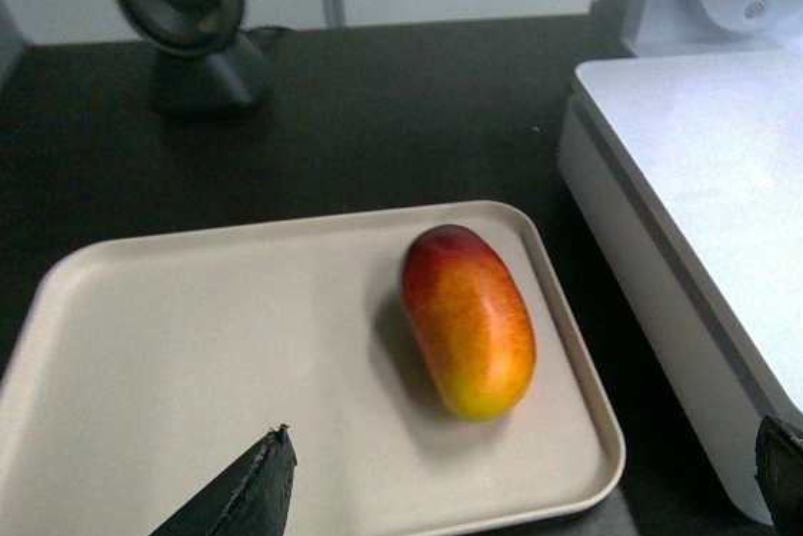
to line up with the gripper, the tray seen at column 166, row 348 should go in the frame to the right.
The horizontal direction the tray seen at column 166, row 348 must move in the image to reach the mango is right.
